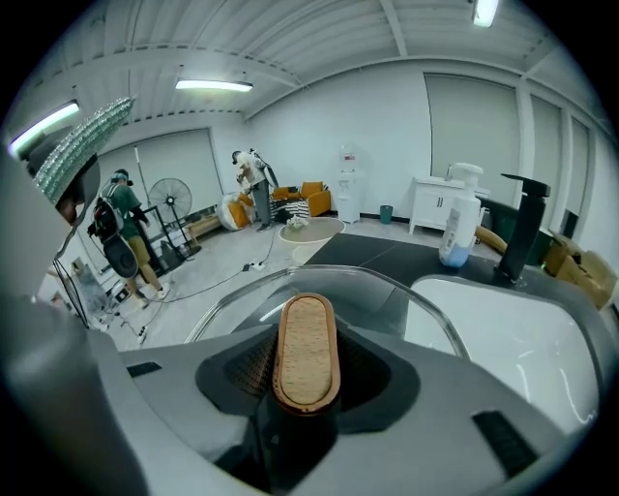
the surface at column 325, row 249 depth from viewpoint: 1 foot
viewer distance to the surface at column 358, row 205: 8 feet
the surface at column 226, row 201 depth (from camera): 10 feet
